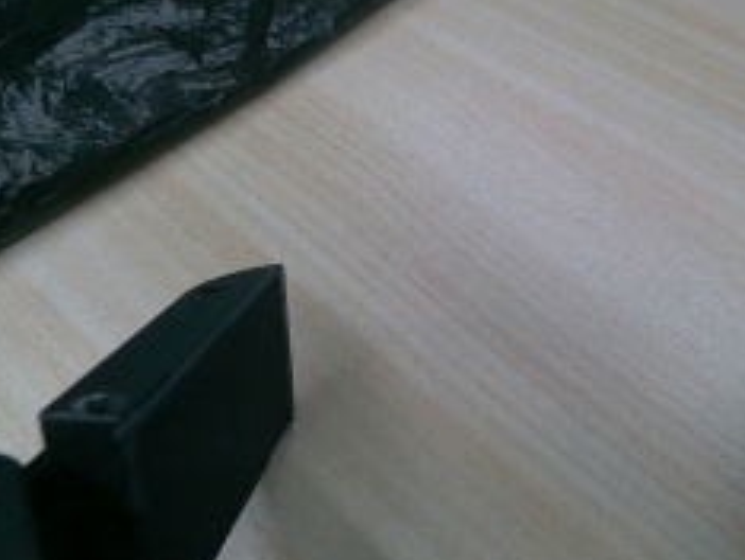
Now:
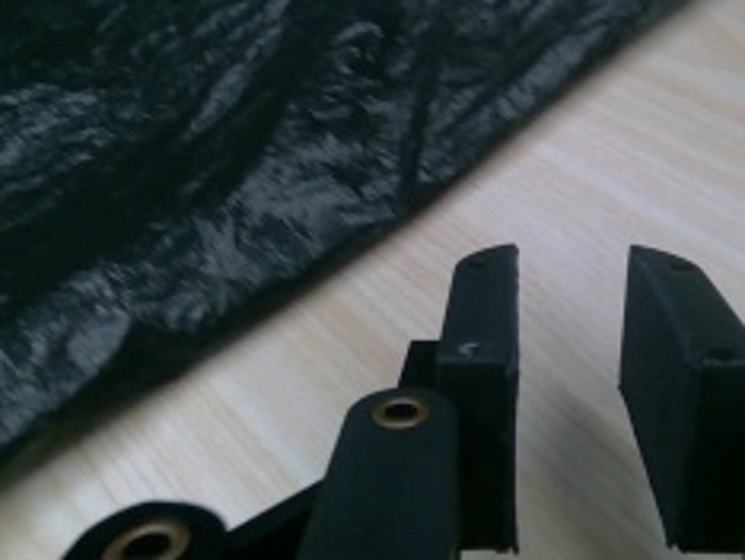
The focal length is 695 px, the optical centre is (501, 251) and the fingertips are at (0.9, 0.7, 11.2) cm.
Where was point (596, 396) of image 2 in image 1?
[451, 268]
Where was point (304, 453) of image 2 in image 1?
[122, 334]
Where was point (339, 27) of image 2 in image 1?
out of view
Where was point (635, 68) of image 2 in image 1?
out of view
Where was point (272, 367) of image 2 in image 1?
[91, 247]
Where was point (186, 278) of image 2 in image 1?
out of view
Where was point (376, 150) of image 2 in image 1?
[220, 17]
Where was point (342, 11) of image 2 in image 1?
out of view
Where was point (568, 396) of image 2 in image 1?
[423, 268]
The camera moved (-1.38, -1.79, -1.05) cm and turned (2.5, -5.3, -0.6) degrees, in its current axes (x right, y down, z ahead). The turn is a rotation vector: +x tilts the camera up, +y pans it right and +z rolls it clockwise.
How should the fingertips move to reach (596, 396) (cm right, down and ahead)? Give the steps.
Same point in image 1: (451, 268)
Lens distortion: small
With the camera's turn undone = (451, 268) rotated by (-2.5, 5.3, 0.6) degrees = (515, 298)
Parallax in y = 298 - 396 = -98 px
Pixels from centre = 298 - 251 = 47 px
Depth = (focal length · move down - pixels from centre · move ahead) / parallax = (695 · (-1.79) - 47 · (-1.05)) / (-98) = (-1244.05 - (-49.35)) / (-98) = -1194.7 / (-98) = 12.2 cm
Right of the camera = (x - centre x) · depth / focal length = (596 - 501) · 12.2 / 695 = 1.7 cm
Down from the camera = (y - centre y) · depth / focal length = (396 - 251) · 12.2 / 695 = 2.5 cm
Offset = (right, down, depth) - fingertips = (1.7, 2.5, 12.2) - (0.9, 0.7, 11.2) = (0.8, 1.8, 1.0) cm
Between the fingers? no
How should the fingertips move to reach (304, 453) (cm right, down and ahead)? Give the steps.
Same point in image 1: (122, 334)
Lens distortion: small
With the camera's turn undone = (122, 334) rotated by (-2.5, 5.3, 0.6) degrees = (199, 357)
Parallax in x = 199 - 304 = -105 px
Pixels from centre = 199 - 501 = -302 px
Depth = (focal length · move right - pixels from centre · move ahead) / parallax = (695 · (-1.38) - (-302) · (-1.05)) / (-105) = (-959.1 - 317.1) / (-105) = -1276.2 / (-105) = 12.2 cm
Right of the camera = (x - centre x) · depth / focal length = (304 - 501) · 12.2 / 695 = -3.5 cm
Down from the camera = (y - centre y) · depth / focal length = (453 - 251) · 12.2 / 695 = 3.5 cm
Offset = (right, down, depth) - fingertips = (-3.5, 3.5, 12.2) - (0.9, 0.7, 11.2) = (-4.4, 2.8, 1.0) cm
Between the fingers? no
